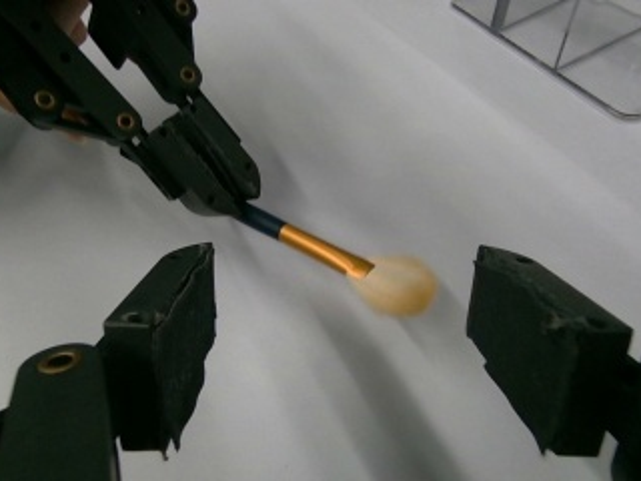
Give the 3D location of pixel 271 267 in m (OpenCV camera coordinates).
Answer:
(-0.020, 0.011, 0.178)

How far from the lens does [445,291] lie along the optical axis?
160mm

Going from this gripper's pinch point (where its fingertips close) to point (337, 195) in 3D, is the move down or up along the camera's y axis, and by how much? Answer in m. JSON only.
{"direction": "up", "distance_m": 0.026}

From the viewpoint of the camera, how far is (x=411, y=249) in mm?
171

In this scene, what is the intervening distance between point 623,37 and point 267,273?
0.673ft

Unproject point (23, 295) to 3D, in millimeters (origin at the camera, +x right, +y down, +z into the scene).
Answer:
(-136, 25, 192)

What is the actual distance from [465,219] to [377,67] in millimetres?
108

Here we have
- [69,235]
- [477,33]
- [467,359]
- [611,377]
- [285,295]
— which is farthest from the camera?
[477,33]

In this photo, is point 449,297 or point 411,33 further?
point 411,33

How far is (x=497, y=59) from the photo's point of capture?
22.3 cm

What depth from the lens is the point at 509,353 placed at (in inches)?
3.28

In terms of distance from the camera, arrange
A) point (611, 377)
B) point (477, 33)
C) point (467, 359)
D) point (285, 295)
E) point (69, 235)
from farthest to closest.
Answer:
1. point (477, 33)
2. point (69, 235)
3. point (285, 295)
4. point (467, 359)
5. point (611, 377)

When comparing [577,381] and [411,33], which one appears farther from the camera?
[411,33]

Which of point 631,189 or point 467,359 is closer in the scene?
point 467,359

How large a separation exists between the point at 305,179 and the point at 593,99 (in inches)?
5.20

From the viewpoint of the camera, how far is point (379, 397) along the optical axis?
0.14 metres

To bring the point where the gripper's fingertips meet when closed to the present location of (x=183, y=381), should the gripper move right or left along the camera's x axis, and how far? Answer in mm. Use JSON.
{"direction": "left", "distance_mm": 27}

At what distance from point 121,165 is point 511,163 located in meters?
0.19

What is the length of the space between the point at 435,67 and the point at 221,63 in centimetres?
12.8

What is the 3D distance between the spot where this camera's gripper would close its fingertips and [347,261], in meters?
0.02

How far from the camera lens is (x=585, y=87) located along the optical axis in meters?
0.20

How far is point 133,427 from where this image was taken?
0.07 metres

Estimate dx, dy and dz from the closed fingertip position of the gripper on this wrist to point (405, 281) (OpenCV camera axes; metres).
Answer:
(0.021, 0.006, 0.017)

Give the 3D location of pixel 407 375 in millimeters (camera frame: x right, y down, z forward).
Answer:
(29, 45, 145)

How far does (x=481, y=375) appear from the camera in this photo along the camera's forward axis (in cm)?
14.2

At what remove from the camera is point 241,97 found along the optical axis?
0.24 metres

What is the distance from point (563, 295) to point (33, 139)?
29.3 centimetres
